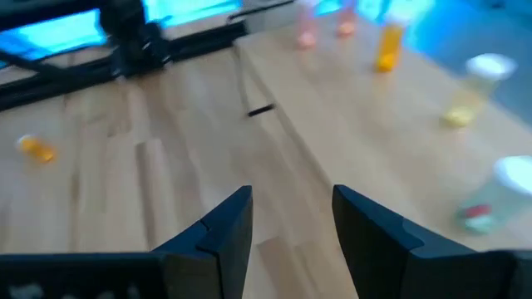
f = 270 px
**How far ahead, along the approach direction, is the white cap at pixel (512, 167) from the gripper fingers (mm)? Leave out the unit.**
46

**Estimate the left/right move needed to align the gripper with the white cap at pixel (512, 167). [mm] Leave out the unit. Count left as positive.**
-129

